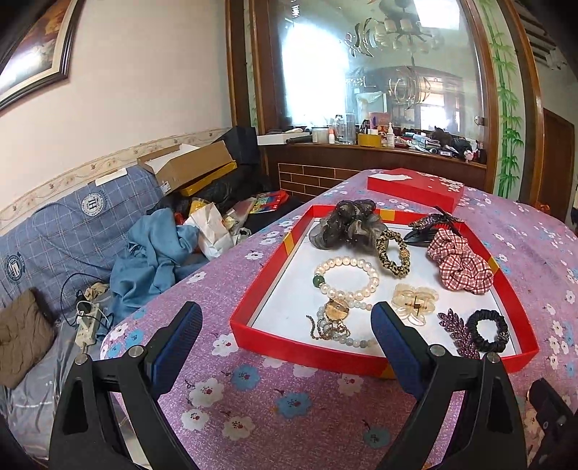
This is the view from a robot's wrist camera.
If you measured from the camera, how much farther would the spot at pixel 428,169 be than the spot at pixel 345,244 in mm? roughly 448 mm
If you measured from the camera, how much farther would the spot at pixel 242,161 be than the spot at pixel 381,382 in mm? roughly 1101 mm
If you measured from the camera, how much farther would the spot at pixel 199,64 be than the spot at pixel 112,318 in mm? roughly 638 mm
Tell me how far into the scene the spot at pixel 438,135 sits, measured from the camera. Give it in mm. roughly 716 mm
